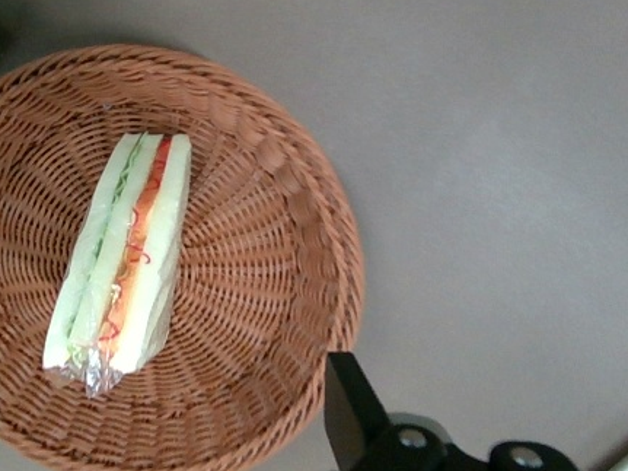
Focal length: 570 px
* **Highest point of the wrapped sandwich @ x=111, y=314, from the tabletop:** 0.13 meters
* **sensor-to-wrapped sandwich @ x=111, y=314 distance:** 0.29 meters
